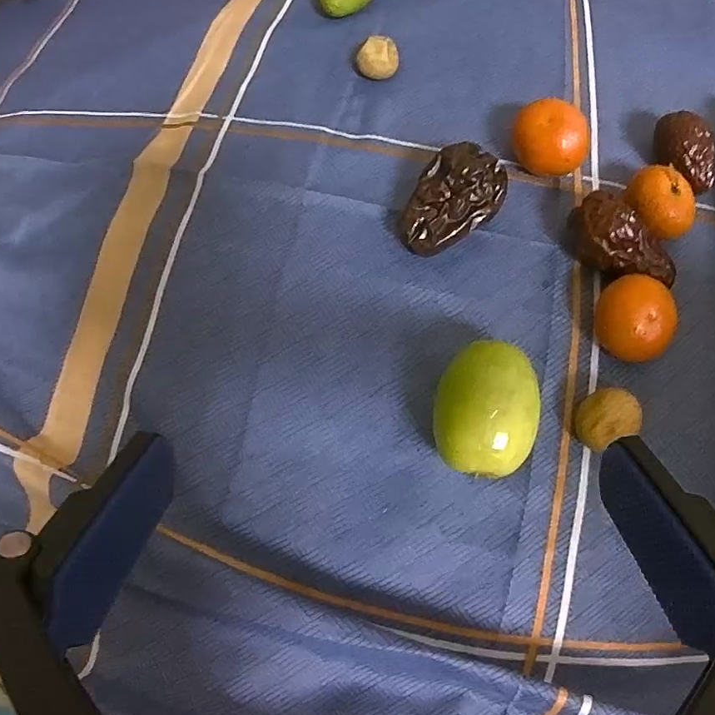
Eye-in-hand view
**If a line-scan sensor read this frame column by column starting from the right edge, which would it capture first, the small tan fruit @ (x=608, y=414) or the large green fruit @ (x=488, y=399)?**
the small tan fruit

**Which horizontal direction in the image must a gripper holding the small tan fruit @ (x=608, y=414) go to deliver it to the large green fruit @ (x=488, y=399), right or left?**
left

